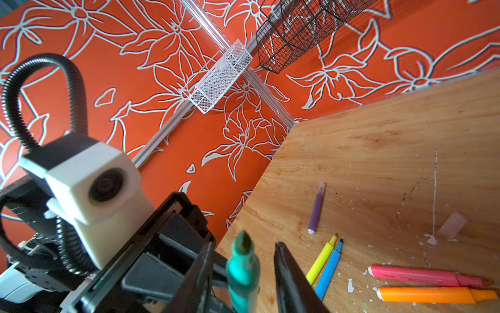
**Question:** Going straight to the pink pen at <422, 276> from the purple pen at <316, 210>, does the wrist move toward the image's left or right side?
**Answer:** right

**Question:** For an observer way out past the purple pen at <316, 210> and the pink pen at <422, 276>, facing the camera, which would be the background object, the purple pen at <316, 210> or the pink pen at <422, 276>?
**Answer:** the pink pen

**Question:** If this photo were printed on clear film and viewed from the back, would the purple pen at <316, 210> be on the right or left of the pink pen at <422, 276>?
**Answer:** right

